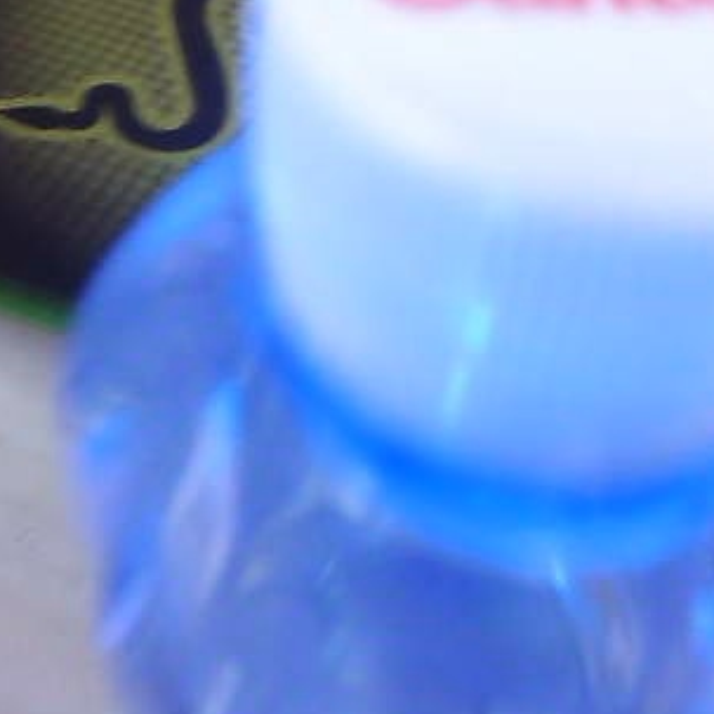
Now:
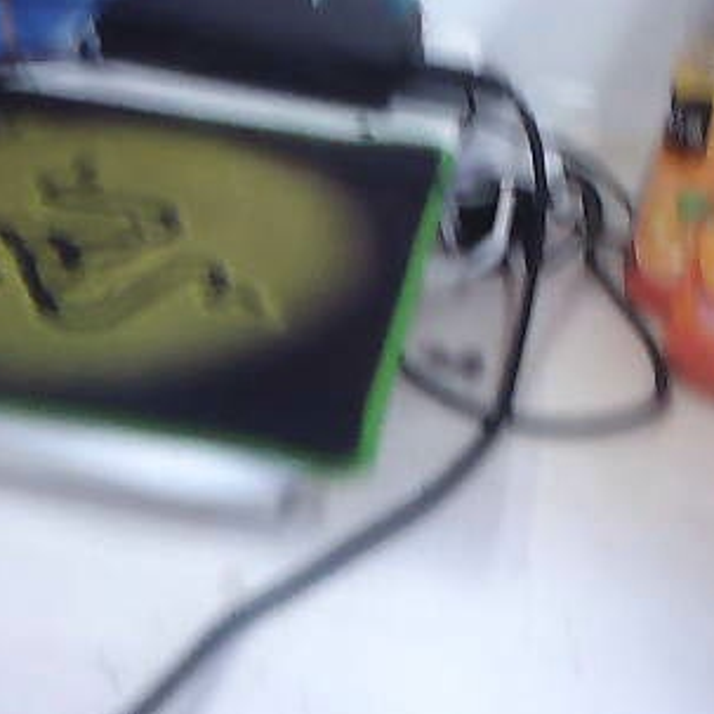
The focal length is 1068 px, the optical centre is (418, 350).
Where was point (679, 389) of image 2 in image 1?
out of view
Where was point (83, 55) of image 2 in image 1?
out of view
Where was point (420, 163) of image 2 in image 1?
out of view
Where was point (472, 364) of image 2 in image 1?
out of view
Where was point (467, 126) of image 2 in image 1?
out of view
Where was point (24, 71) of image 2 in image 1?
out of view
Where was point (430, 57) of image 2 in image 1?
out of view
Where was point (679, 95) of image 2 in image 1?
out of view
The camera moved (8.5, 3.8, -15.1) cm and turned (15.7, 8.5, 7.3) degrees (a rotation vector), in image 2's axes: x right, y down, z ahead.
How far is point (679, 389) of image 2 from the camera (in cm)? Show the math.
In image 1: out of view, so can't triangulate
Estimated depth: about 47.2 cm
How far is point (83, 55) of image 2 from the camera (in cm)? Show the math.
In image 1: out of view, so can't triangulate
Estimated depth: about 53.6 cm
